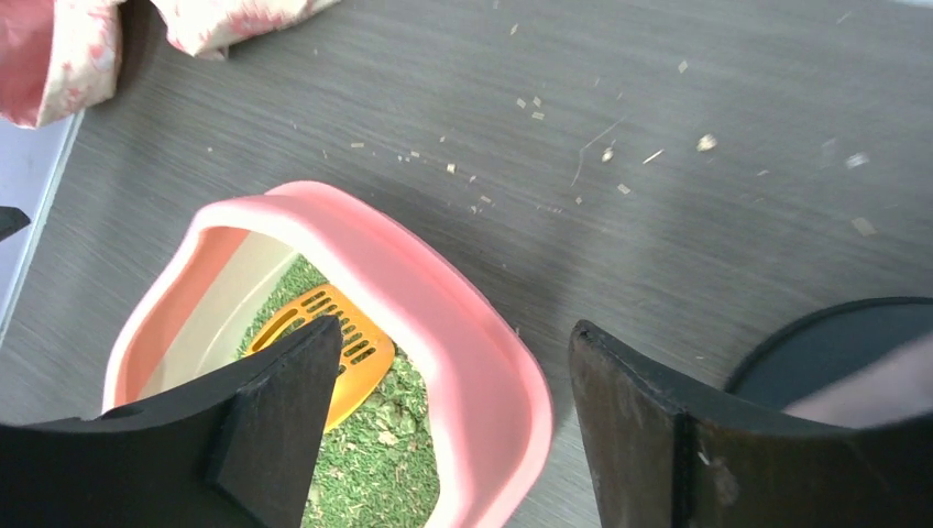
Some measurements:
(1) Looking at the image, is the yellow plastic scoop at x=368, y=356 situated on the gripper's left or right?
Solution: left
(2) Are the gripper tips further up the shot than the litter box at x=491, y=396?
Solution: yes
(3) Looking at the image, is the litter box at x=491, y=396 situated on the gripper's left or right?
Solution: right
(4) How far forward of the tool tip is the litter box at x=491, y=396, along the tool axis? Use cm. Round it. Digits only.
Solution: 3
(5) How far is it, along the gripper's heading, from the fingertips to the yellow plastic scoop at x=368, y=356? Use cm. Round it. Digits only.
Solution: 10
